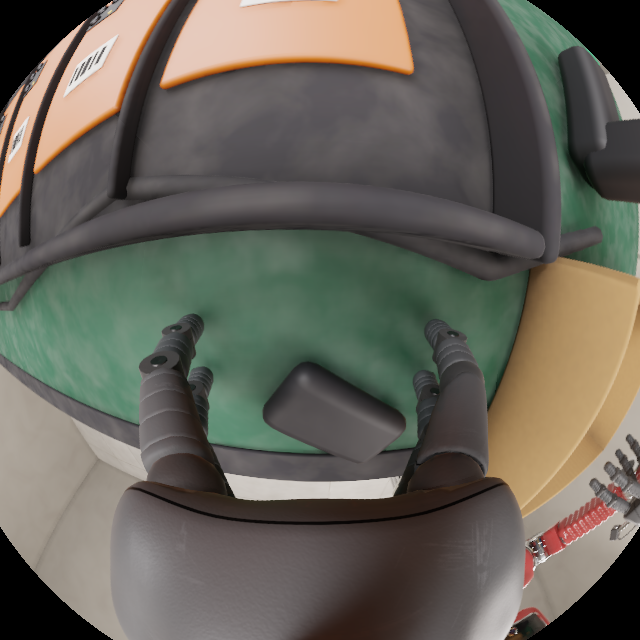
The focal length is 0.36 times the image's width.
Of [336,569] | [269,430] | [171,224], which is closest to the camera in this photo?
[336,569]

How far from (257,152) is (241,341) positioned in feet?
0.373

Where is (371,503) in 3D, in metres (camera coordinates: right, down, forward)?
(0.009, 0.032, 0.030)

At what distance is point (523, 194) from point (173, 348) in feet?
0.589

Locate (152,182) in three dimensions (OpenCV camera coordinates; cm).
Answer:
(-9.5, -7.8, 8.9)

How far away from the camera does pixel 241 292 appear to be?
13.3 cm

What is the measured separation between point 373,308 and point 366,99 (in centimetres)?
12.5

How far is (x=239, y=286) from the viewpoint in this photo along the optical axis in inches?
5.17

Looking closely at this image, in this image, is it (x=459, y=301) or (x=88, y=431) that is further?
(x=88, y=431)

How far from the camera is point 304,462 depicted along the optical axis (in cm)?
18.2

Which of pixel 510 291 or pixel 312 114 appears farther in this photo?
pixel 510 291

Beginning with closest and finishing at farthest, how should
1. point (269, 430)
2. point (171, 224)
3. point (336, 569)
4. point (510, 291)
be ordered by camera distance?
point (336, 569)
point (171, 224)
point (510, 291)
point (269, 430)

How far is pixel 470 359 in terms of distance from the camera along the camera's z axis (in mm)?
80

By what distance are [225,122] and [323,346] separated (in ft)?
0.486

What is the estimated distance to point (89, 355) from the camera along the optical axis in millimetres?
149

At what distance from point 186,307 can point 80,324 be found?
0.148 m

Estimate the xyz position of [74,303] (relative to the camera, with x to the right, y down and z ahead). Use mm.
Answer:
(-238, -16, 130)

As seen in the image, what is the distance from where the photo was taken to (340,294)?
0.134m

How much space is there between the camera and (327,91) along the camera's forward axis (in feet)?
0.261

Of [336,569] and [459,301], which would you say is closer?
[336,569]

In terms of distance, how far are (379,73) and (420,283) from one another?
0.443 feet

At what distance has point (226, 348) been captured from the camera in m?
0.146

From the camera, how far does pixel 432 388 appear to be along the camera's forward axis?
0.120 m
